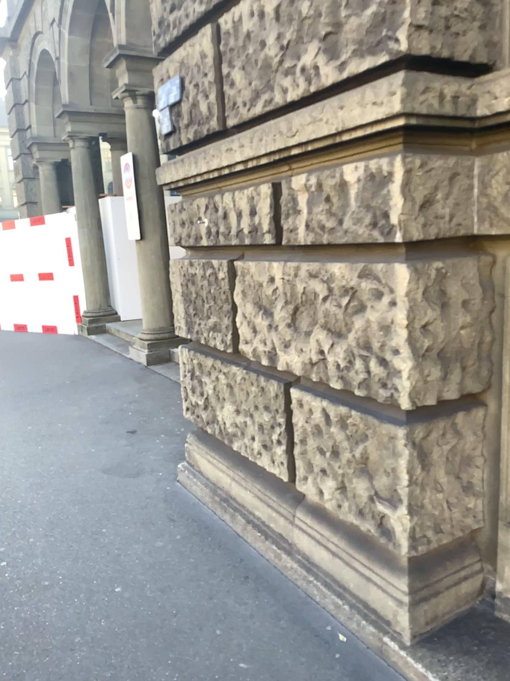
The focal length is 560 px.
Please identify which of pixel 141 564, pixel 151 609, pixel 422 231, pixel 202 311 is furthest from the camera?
pixel 202 311

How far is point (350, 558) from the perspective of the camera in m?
2.11

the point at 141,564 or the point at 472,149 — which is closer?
the point at 472,149

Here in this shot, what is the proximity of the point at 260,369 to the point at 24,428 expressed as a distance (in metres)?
3.03

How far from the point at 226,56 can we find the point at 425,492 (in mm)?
1935

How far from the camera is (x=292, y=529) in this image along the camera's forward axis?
2.43m

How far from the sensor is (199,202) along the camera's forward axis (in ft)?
9.26

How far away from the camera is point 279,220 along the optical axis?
86.1 inches

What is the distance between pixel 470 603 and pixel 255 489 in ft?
3.58

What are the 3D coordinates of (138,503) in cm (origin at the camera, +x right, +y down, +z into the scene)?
(-66, 97, 320)

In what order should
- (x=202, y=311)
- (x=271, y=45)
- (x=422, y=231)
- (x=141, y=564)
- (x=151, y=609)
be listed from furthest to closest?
(x=202, y=311) > (x=141, y=564) > (x=151, y=609) > (x=271, y=45) > (x=422, y=231)

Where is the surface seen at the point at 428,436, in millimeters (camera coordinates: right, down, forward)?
(554, 329, 1780)

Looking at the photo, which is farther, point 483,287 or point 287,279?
point 287,279

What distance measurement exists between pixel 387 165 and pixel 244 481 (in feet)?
5.72

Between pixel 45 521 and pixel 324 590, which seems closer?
pixel 324 590

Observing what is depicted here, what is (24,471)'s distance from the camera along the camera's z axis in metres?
3.83

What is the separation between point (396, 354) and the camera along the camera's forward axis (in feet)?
5.73

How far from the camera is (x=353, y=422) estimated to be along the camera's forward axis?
197cm

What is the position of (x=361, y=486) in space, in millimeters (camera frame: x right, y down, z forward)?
(379, 543, 1973)

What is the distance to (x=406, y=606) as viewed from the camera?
6.07 feet

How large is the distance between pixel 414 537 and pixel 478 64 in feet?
4.84

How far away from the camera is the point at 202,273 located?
9.46 feet

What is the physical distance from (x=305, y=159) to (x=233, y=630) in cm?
179
